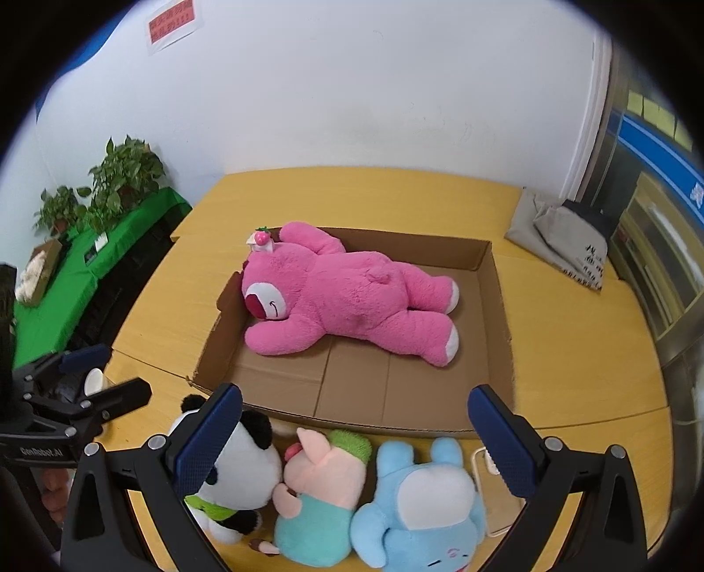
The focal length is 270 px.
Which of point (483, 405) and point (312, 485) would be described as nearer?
point (483, 405)

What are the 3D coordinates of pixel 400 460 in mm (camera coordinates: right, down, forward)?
(56, 187, 285)

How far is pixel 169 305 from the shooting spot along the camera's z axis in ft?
1.73

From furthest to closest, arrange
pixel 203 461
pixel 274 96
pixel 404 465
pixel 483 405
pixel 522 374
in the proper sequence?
pixel 274 96
pixel 522 374
pixel 404 465
pixel 483 405
pixel 203 461

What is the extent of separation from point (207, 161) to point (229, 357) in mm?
901

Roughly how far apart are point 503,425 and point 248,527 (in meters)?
0.34

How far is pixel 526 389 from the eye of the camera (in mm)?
373

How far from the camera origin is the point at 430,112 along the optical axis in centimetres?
65.1

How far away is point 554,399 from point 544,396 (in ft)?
0.08

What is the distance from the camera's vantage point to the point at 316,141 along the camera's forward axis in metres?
0.79

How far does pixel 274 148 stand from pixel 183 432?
3.267ft

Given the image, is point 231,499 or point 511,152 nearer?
point 231,499

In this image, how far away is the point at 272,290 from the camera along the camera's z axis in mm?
404

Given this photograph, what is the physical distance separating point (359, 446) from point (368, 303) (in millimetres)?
187

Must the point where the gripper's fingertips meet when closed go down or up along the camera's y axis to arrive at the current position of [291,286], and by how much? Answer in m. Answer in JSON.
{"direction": "up", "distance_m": 0.065}

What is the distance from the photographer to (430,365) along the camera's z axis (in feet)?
1.35

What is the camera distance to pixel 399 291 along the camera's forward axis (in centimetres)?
38.9

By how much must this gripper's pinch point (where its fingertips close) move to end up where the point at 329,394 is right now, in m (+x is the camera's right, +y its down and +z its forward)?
(-0.037, 0.098, 0.265)

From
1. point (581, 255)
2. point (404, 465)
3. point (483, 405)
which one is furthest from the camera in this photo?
point (581, 255)

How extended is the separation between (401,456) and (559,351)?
37.0 centimetres

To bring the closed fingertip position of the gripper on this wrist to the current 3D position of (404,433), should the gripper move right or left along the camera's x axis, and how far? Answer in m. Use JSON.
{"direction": "right", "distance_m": 0.064}

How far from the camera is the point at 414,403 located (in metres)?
0.38

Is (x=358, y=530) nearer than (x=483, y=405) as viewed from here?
No

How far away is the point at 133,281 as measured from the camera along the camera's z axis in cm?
98.2

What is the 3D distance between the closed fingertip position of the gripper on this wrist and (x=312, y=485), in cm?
20.8

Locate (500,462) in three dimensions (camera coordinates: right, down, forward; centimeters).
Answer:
(5.2, 5.6, 7.4)

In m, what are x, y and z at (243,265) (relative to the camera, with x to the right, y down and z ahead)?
(-0.188, -0.067, 0.433)
